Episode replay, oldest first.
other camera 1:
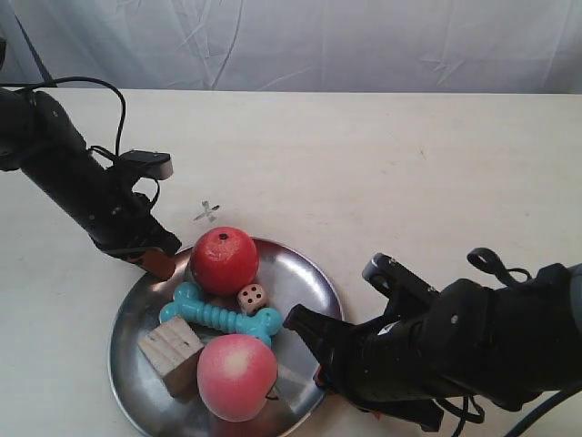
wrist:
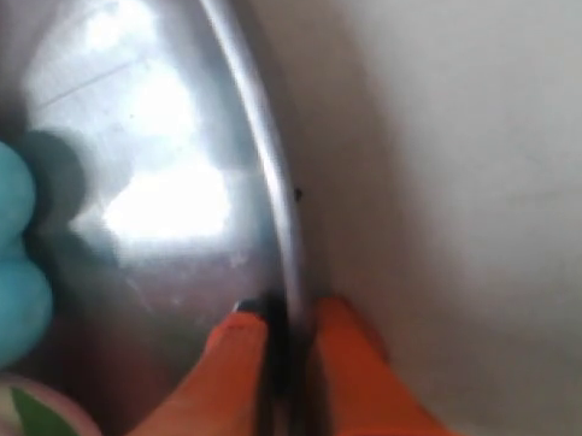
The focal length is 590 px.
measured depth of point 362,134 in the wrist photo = 0.109 meters
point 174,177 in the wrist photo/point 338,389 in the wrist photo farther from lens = point 174,177 in the wrist photo
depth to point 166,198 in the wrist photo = 0.128 meters
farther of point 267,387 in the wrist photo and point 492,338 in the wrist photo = point 492,338 in the wrist photo
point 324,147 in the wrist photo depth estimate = 0.113 meters
